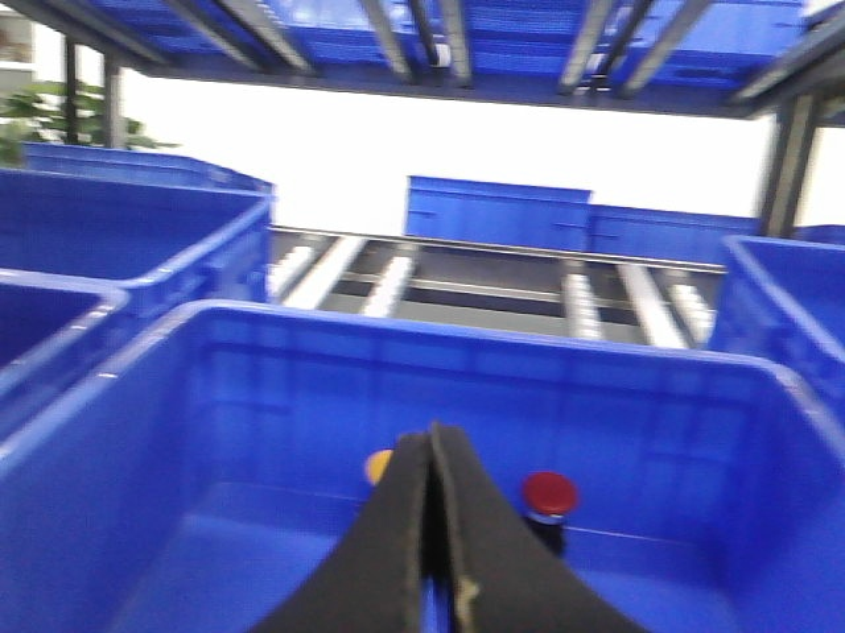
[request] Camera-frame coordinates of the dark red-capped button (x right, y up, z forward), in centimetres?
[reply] 7.7, -12.1, 41.0
